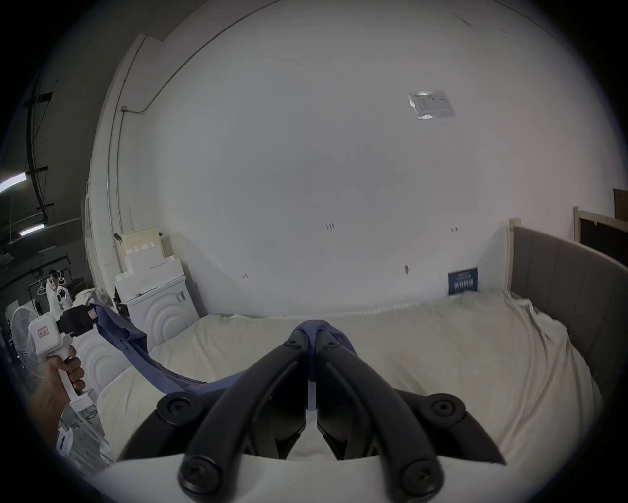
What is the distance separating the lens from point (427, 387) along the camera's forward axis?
13.97 inches

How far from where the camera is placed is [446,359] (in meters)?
0.417

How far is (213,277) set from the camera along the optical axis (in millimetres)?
1308

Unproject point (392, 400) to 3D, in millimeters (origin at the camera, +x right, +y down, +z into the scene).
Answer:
(25, 47, 42)

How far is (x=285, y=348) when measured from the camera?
0.264ft

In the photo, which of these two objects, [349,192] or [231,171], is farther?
[231,171]

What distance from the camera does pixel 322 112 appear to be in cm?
78.4

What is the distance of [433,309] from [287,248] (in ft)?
2.647

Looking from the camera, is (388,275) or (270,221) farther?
(270,221)

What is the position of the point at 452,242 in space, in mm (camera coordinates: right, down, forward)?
(664, -46, 734)

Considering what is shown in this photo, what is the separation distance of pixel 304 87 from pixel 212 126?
0.724m

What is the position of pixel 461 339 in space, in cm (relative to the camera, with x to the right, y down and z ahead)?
(50.8, 30.3, 46.0)

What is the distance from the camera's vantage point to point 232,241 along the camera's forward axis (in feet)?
3.774

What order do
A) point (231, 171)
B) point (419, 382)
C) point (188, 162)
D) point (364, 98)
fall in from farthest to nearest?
point (188, 162)
point (231, 171)
point (364, 98)
point (419, 382)

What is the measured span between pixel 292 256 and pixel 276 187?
15.45 inches

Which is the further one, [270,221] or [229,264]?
[229,264]

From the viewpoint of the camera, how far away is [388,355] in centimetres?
53.7

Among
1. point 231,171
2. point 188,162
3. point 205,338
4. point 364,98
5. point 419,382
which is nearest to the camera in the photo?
point 419,382

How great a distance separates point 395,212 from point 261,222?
0.722 m

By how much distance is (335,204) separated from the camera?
2.901 feet

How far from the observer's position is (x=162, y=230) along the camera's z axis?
1477mm

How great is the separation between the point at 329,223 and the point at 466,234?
700mm

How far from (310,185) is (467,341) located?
0.951 m
